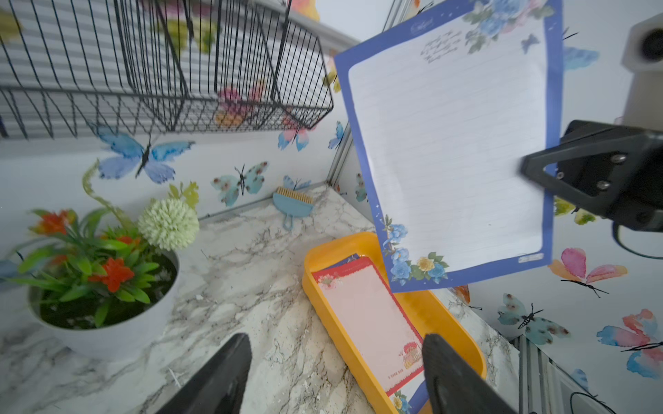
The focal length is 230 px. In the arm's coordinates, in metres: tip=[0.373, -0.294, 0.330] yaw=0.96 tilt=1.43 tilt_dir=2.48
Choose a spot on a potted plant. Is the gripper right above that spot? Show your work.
Potted plant: pixel (102, 279)
Where the gripper would land: below the picture
Offset right in the picture ≈ -0.178 m
Offset up in the picture ≈ 0.097 m
Picture right, in the arm's axes = (cos(yaw), sin(yaw)) = (cos(0.96), sin(0.96)) = (0.574, 0.819)
Picture up, in the arm's axes = (-sin(yaw), cos(yaw)) = (-0.819, 0.574)
Move = offset right · picture right + offset up · picture up = -0.178 · (0.574, 0.819) + 0.097 · (-0.819, 0.574) = (-0.182, -0.090) m
Goal = tip + move = (0.373, -0.294) + (-0.182, -0.090) = (0.191, -0.384) m
Length of the move = √((-0.182)² + (-0.090)²) = 0.203 m
Lined up (within 0.02 m)? 0.203 ≥ 0.02, so no
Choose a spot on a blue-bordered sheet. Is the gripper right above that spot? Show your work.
Blue-bordered sheet: pixel (452, 84)
Where the gripper would land: below the picture
Offset right in the picture ≈ 0.068 m
Offset up in the picture ≈ 0.166 m
Picture right, in the arm's axes = (cos(yaw), sin(yaw)) = (cos(0.96), sin(0.96)) = (0.574, 0.819)
Picture up, in the arm's axes = (-sin(yaw), cos(yaw)) = (-0.819, 0.574)
Move = offset right · picture right + offset up · picture up = 0.068 · (0.574, 0.819) + 0.166 · (-0.819, 0.574) = (-0.097, 0.151) m
Goal = tip + move = (0.373, -0.294) + (-0.097, 0.151) = (0.276, -0.143) m
Length of the move = √((-0.097)² + 0.151²) = 0.179 m
Lined up (within 0.02 m)? 0.179 ≥ 0.02, so no
